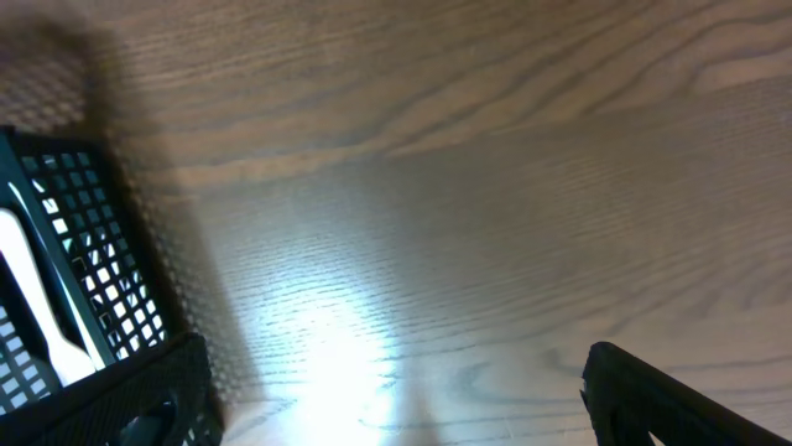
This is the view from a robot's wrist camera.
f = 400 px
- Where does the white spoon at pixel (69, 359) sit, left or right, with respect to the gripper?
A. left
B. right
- A
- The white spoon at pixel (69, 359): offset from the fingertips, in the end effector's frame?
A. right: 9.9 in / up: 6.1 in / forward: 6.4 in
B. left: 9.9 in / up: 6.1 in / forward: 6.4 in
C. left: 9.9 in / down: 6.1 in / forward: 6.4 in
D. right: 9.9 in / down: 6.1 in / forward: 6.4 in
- C
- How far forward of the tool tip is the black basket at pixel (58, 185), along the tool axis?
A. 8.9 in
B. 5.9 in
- B
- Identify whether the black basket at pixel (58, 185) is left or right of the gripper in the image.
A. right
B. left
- B
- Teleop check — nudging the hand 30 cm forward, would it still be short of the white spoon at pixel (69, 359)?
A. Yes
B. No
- B
